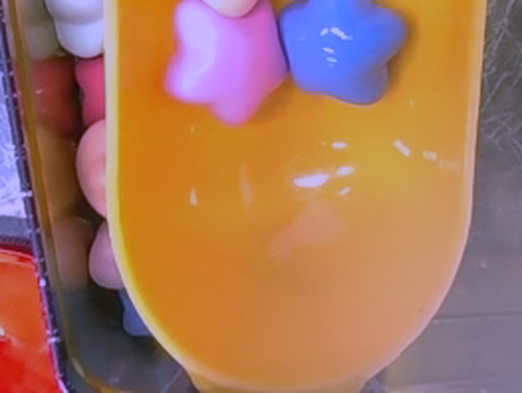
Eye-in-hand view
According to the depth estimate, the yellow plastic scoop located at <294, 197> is 13.6cm from the camera.
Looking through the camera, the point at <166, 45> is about 12.9cm away.
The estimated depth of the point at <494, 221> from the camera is 22.0cm.
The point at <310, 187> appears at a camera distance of 13.6cm.
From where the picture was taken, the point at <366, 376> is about 11.6cm away.
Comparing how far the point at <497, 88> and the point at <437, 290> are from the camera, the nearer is the point at <437, 290>.
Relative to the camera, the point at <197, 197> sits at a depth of 13.4cm.
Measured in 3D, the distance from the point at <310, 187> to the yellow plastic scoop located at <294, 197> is 0.3cm.
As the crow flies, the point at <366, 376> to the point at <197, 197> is 4.2cm.
